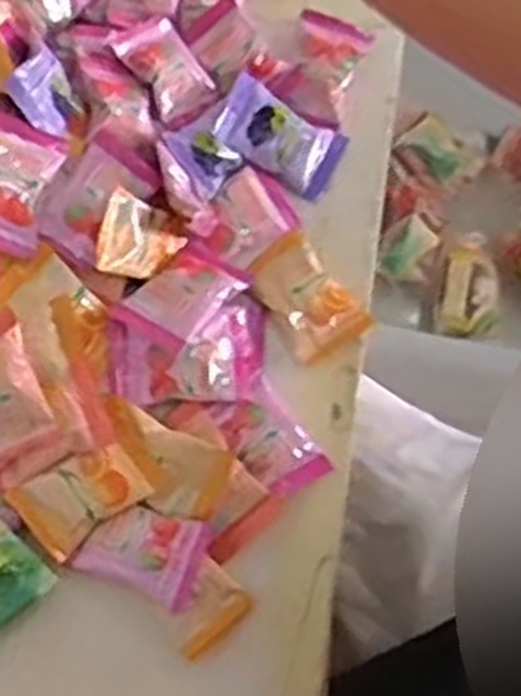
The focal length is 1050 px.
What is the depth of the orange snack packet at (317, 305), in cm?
44.0
